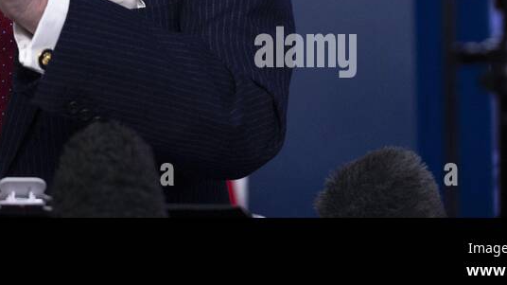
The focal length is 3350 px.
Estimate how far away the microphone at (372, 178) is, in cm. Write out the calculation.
Edge pixels: (315, 201), (442, 199)
Actual size across the line of sight ≈ 10.5 cm
Size in pixels = √((442 − 315)² + (201 − 199)²) = 127 px
Depth = focal length × actual size / size in pixels = 3350 × 10.5 / 127 = 277.0 cm
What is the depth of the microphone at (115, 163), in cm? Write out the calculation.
Edge pixels: (49, 190), (163, 190)
Actual size across the line of sight ≈ 8.3 cm
Size in pixels = 163 − 49 = 114 px
Depth = focal length × actual size / size in pixels = 3350 × 8.3 / 114 = 243.9 cm
